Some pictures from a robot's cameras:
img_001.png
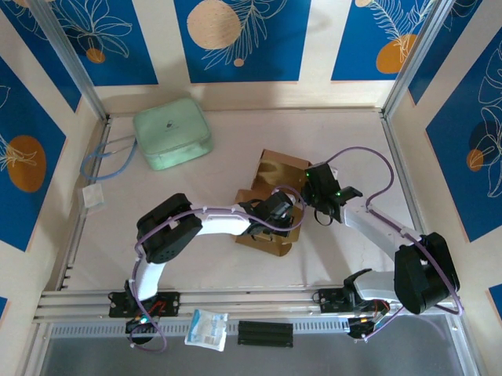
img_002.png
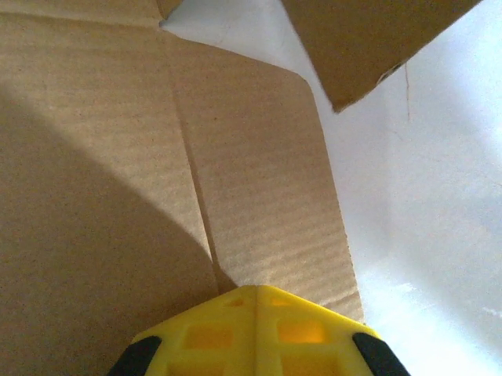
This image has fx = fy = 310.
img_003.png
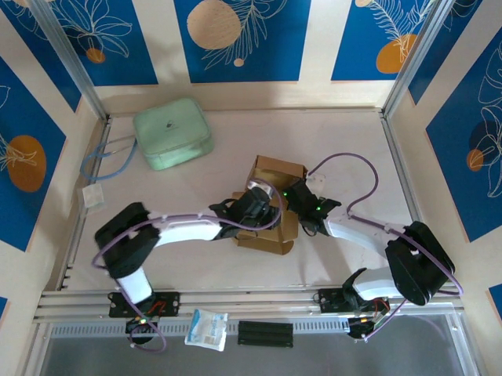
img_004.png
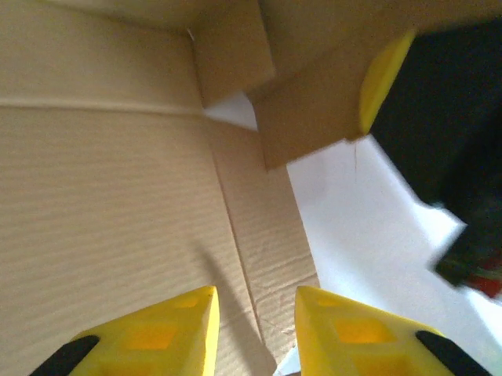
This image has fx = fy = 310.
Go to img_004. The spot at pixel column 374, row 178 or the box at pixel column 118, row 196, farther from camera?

the spot at pixel column 374, row 178

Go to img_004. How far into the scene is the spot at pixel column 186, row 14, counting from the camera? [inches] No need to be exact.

7 inches

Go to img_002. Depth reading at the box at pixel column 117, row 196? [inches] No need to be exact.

3 inches

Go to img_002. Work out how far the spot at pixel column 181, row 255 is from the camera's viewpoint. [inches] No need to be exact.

4 inches

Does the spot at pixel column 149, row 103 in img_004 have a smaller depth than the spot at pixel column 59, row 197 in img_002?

no

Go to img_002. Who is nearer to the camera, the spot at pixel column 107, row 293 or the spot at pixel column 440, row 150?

the spot at pixel column 107, row 293

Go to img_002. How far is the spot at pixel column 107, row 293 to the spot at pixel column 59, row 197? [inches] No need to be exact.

1 inch

